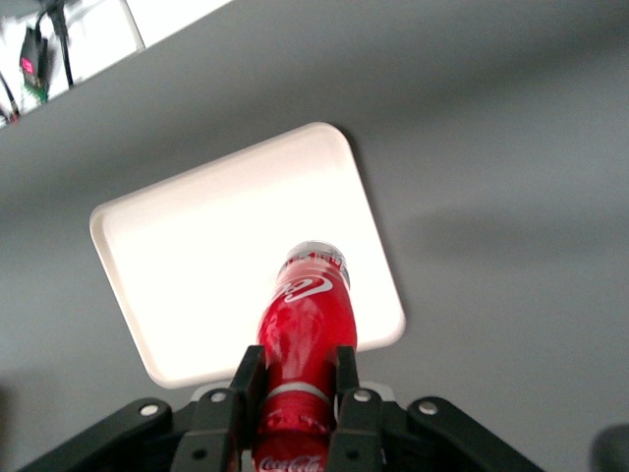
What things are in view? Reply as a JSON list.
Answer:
["red Coca-Cola bottle", "white tray", "black gripper", "grey surface", "black cables"]
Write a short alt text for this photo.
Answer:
A black robot gripper holds a red Coca-Cola bottle over a white tray on a grey surface.
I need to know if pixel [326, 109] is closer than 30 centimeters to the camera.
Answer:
no
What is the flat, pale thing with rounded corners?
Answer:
A white tray
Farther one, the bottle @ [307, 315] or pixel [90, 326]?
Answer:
Out of the bottle @ [307, 315] and pixel [90, 326], the one further from the camera is pixel [90, 326].
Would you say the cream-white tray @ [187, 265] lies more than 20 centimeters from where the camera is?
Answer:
yes
